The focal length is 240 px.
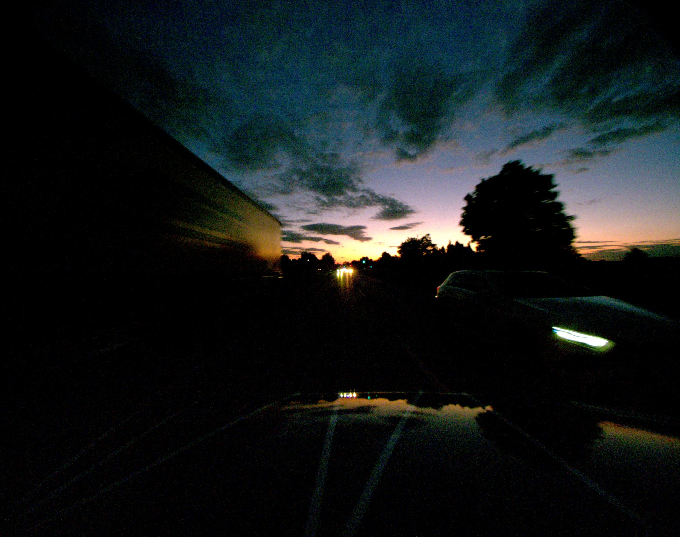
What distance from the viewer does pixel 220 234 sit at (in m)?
6.14

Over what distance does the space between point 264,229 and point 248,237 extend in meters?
1.81

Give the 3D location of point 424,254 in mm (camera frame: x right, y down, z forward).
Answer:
(20320, -4105, 58028)

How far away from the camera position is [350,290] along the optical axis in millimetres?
17081

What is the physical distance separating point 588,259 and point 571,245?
56.5m

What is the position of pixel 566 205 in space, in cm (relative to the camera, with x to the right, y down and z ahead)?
(2377, -692, 2527)

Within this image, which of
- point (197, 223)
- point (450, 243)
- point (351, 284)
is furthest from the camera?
point (450, 243)

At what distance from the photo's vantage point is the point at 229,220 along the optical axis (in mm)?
6645

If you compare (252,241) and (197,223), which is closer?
(197,223)

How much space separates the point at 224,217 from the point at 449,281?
605cm

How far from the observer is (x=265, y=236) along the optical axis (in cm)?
991

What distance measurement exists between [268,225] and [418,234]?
6121 centimetres

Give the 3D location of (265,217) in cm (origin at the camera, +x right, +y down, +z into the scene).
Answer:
(-309, -218, 971)

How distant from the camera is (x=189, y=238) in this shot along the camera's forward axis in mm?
4856

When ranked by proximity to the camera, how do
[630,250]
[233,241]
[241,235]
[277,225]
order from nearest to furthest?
[233,241] < [241,235] < [277,225] < [630,250]

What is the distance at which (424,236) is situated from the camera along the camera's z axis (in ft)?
211

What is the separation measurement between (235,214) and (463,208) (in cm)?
3361

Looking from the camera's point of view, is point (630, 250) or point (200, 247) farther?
point (630, 250)

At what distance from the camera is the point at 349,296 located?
1323 centimetres

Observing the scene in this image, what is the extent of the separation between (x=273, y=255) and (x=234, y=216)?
4.08 meters

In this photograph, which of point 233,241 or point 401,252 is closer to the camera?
point 233,241

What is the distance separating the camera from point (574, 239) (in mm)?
23566

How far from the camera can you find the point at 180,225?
183 inches
